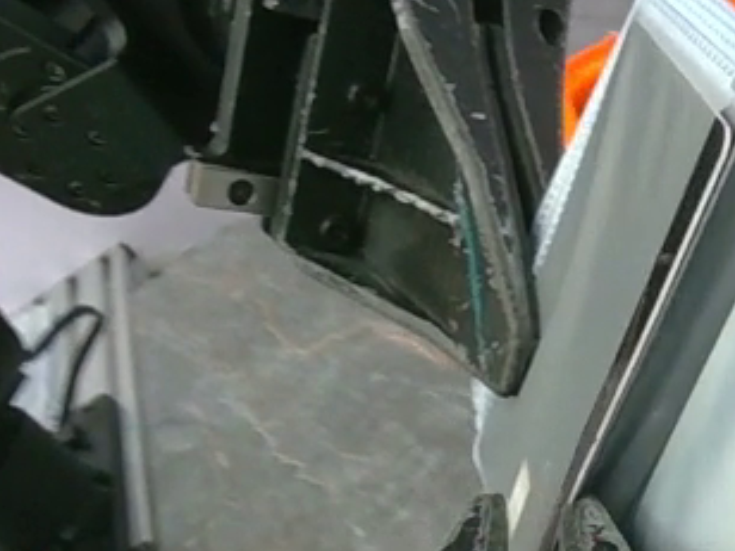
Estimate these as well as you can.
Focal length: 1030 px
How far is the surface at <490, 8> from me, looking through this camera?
about 21.5 cm
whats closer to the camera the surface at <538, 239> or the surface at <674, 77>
the surface at <674, 77>
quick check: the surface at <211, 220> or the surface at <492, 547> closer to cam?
the surface at <492, 547>
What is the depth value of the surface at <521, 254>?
about 18.5 cm
